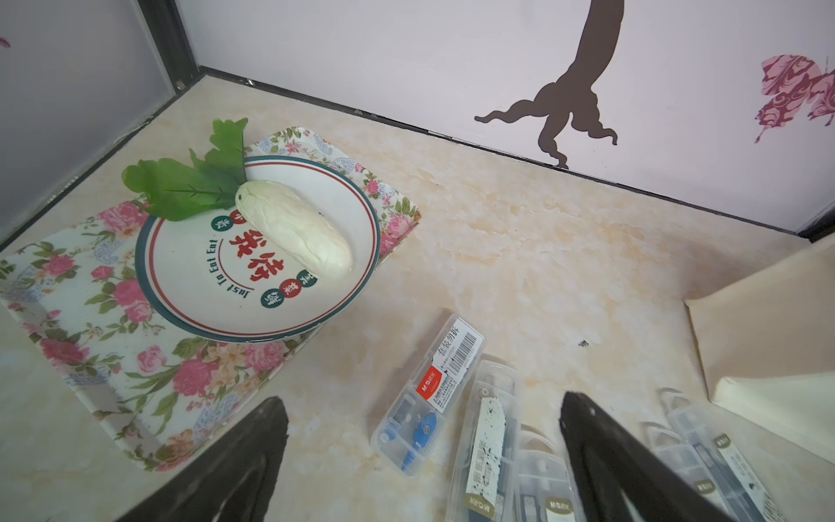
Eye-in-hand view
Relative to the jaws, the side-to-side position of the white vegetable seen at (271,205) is 12.9 centimeters to the left.
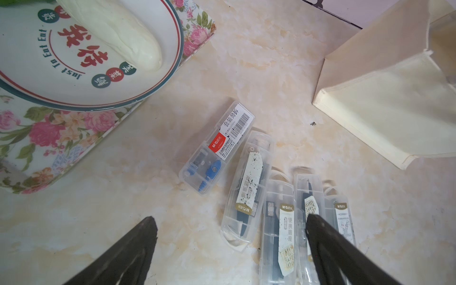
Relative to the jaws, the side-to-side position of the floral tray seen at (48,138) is 18.6 centimeters to the left.
